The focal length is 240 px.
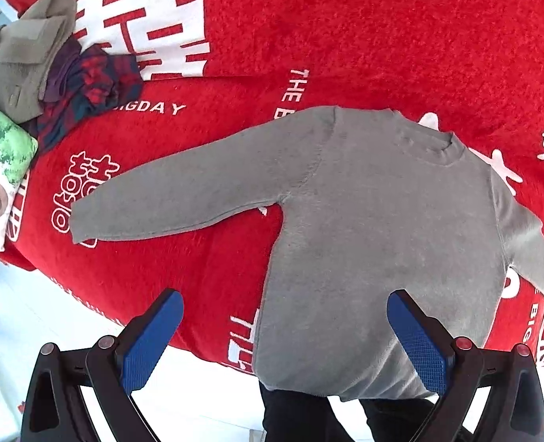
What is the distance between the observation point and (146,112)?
0.387m

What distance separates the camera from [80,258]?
1.137 feet

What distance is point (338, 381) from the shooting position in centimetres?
28.8

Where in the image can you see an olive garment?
[25, 57]

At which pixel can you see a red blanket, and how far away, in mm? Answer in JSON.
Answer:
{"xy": [321, 29], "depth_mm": 268}

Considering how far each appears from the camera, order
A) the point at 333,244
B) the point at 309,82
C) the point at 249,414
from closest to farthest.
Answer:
the point at 333,244 → the point at 309,82 → the point at 249,414

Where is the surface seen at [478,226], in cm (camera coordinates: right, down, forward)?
(34.4, 1.0, 29.9)

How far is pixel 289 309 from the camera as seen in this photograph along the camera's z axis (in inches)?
11.81

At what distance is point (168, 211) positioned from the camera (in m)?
0.344

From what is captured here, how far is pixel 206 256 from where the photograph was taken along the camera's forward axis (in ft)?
1.160

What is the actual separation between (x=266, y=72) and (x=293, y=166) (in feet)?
0.642

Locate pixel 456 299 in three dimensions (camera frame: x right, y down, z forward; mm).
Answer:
(279, 122, 278)

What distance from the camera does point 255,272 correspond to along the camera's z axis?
1.075 feet

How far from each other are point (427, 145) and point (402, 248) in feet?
0.630

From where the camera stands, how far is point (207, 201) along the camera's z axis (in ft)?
1.131

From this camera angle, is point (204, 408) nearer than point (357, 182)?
No

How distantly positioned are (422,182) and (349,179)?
0.123 meters

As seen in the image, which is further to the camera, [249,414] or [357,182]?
[249,414]

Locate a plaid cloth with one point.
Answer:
(88, 85)

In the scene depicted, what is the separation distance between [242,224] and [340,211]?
137mm
